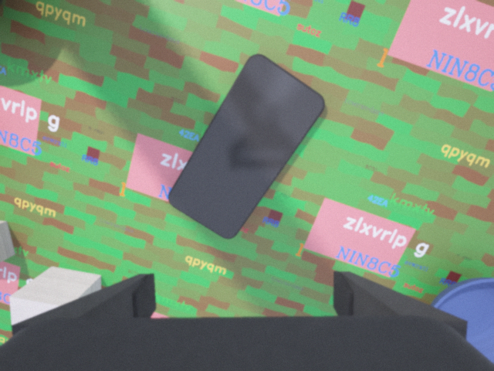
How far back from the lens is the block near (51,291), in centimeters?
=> 25.1 centimeters
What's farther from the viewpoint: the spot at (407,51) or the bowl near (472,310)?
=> the bowl near (472,310)
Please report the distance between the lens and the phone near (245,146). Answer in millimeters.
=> 232 millimeters
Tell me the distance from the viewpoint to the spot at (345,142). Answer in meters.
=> 0.234 meters
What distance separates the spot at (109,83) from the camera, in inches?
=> 9.3 inches
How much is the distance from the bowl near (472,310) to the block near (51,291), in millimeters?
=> 390 millimeters
